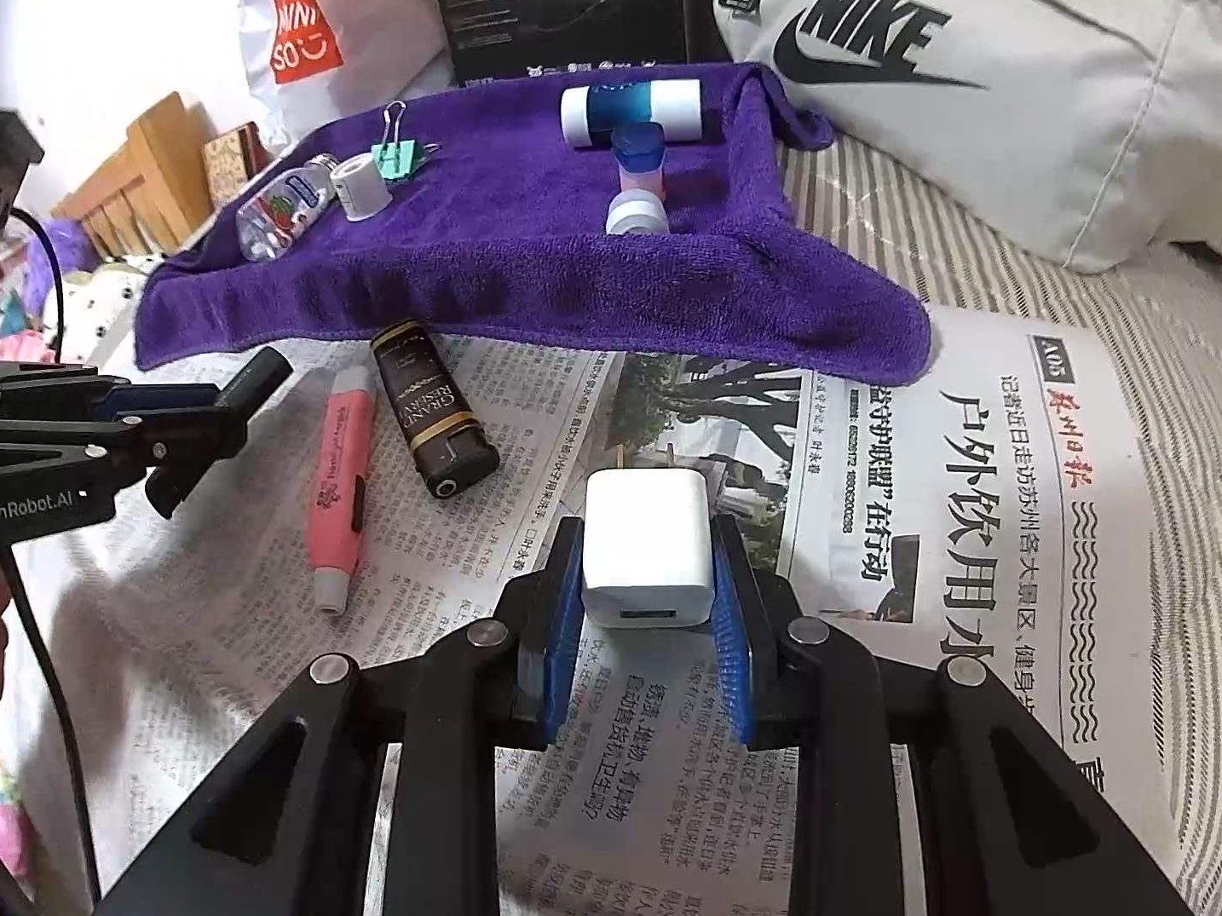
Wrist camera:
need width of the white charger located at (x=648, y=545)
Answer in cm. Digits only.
2.6
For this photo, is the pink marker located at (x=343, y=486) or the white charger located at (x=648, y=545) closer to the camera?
white charger
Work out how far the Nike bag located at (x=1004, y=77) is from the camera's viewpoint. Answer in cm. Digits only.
15.0
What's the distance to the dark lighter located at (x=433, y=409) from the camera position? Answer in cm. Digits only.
14.8
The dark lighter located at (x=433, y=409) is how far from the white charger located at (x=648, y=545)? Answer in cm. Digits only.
8.4
